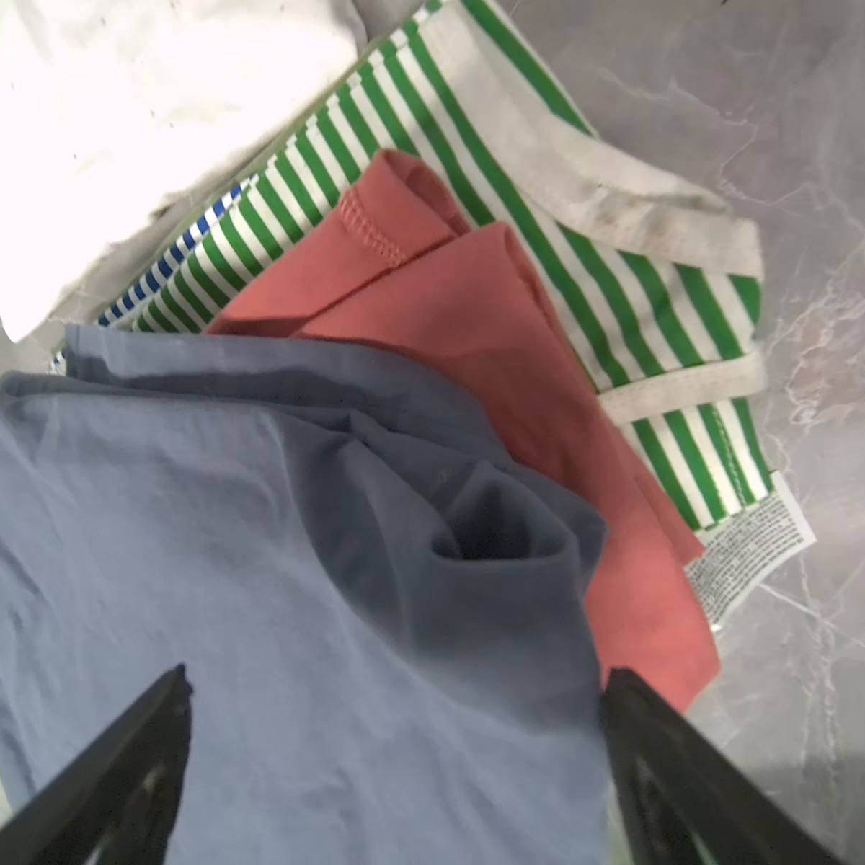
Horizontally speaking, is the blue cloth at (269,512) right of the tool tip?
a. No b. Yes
a.
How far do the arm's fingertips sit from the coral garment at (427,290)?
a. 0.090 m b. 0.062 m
a.
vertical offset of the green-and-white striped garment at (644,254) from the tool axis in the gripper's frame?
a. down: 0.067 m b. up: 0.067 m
b.
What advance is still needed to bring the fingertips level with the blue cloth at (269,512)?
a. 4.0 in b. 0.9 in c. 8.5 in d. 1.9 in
d.
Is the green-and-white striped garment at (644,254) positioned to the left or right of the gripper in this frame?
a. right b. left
a.
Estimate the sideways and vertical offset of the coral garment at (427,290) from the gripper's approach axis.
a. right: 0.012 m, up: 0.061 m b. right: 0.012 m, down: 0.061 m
a.
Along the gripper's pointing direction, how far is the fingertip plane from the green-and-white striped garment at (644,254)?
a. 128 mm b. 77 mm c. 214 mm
b.
